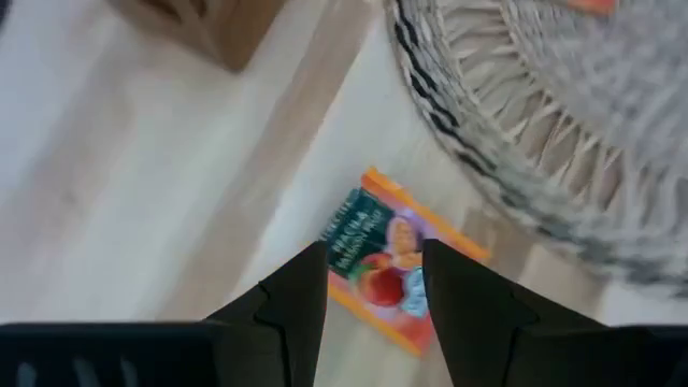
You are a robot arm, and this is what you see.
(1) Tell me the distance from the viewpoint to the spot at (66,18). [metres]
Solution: 0.191 meters
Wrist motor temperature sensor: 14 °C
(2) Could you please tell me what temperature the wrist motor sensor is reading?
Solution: 14 °C
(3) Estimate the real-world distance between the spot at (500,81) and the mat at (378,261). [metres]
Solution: 0.123 meters
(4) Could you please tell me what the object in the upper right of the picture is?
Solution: A round woven mat
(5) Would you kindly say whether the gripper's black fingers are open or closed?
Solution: Open
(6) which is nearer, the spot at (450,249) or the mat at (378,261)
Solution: The spot at (450,249)
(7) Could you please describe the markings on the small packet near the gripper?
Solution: It has orange edges, a dark green panel with pale lettering, and colourful pictures that include a red fruit.
